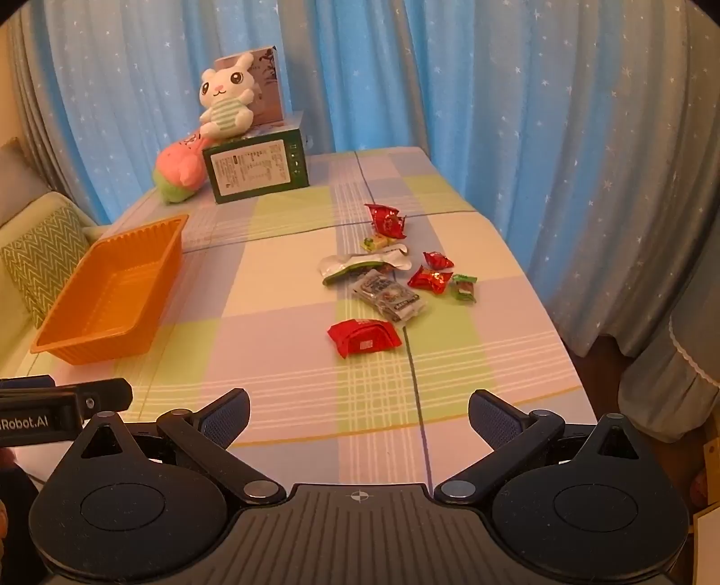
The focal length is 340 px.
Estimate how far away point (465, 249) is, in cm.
45.4
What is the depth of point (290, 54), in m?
0.658
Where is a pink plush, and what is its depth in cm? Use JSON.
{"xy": [181, 173], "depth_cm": 62.4}
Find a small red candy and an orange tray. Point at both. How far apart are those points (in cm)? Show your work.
Small red candy: pixel (426, 279), depth ≈ 39.1 cm
Orange tray: pixel (106, 313), depth ≈ 42.9 cm
Offset in the image plane ≈ 48.2 cm
Depth offset = 42.9 − 39.1 = 3.8 cm
Distance = √(offset in the image plane² + depth offset²) = √(48.2² + 3.8²) = 48.3 cm
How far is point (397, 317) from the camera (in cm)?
35.6
